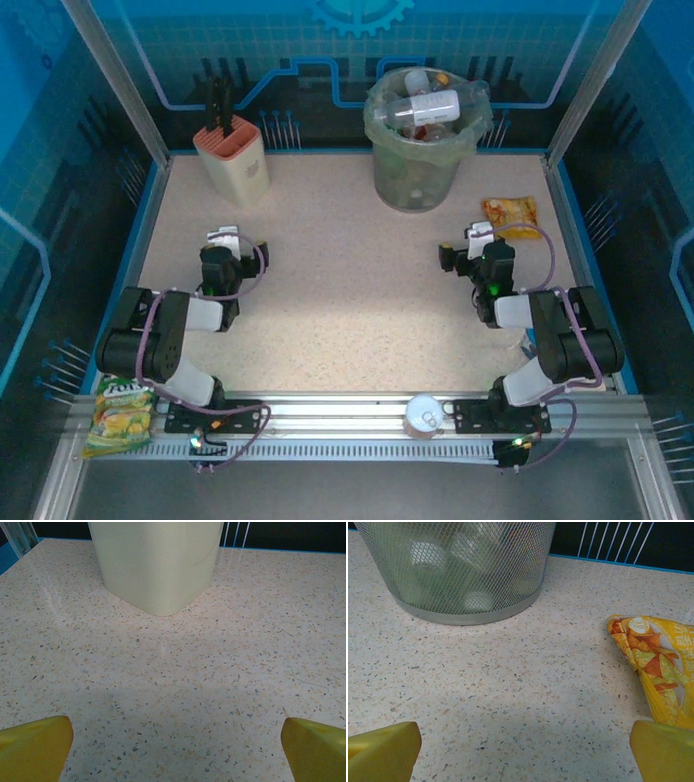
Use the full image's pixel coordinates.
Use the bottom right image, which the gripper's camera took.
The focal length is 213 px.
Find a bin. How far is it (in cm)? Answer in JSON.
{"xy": [456, 582], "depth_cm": 19.7}
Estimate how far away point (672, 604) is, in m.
0.310
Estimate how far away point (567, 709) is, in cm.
18.5
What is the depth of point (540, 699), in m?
0.190
